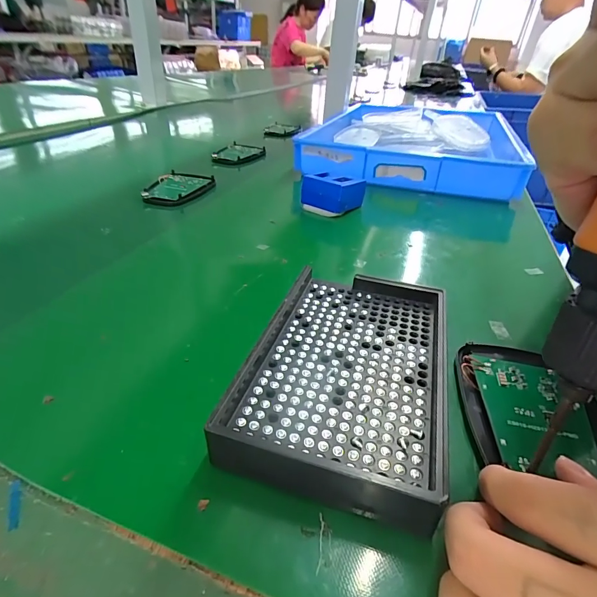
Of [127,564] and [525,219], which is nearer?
[127,564]

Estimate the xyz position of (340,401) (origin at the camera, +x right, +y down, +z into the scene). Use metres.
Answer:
(0.019, 0.046, 0.166)

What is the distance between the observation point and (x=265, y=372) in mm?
180

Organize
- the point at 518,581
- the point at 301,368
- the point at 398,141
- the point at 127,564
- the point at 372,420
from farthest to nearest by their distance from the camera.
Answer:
the point at 398,141
the point at 301,368
the point at 372,420
the point at 127,564
the point at 518,581

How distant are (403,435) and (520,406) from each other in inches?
2.71

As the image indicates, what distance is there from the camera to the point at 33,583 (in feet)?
0.387

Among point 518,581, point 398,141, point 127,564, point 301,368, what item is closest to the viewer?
point 518,581

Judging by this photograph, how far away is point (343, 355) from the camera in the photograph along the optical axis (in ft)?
0.623

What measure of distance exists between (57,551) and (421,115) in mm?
775

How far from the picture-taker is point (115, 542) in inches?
5.05

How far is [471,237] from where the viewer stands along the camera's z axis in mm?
452

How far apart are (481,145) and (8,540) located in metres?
0.712

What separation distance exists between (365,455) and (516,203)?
40.9 centimetres

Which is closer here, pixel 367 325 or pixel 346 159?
pixel 367 325

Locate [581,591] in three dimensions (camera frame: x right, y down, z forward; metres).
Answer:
(0.066, 0.068, 0.086)

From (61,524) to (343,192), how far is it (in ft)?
1.092

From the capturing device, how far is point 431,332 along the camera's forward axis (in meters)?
0.207

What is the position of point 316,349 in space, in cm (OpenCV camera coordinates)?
(1.0, 2.7, 19.4)

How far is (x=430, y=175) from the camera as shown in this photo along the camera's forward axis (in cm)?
44.4

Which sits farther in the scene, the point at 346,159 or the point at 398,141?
the point at 398,141

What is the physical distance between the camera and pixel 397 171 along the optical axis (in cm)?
45.6

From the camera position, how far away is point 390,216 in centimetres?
49.5

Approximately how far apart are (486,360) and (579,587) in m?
0.126
